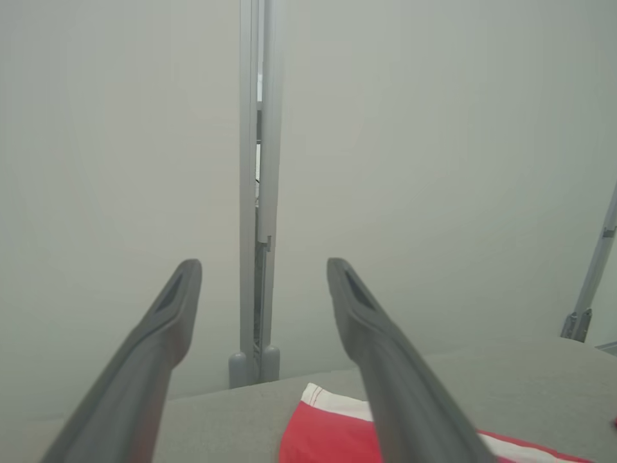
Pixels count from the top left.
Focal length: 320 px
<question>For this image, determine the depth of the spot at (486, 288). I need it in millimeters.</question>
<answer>837 millimeters</answer>
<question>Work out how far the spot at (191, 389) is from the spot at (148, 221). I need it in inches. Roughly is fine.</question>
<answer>14 inches</answer>
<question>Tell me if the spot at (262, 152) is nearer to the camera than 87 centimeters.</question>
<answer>yes</answer>
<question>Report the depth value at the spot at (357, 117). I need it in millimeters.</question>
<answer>601 millimeters</answer>
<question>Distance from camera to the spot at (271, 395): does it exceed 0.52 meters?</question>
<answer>no</answer>
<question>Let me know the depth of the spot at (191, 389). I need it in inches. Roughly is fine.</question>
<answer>25 inches</answer>
